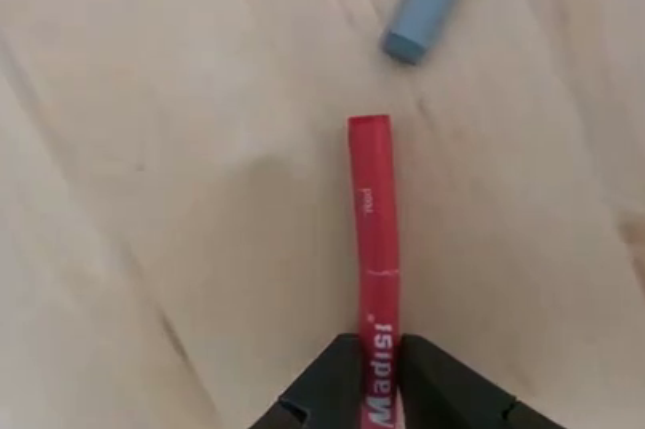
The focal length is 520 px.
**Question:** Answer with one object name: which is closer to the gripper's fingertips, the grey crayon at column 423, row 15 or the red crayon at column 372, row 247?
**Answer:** the red crayon

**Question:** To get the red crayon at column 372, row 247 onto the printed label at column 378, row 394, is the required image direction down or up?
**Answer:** down

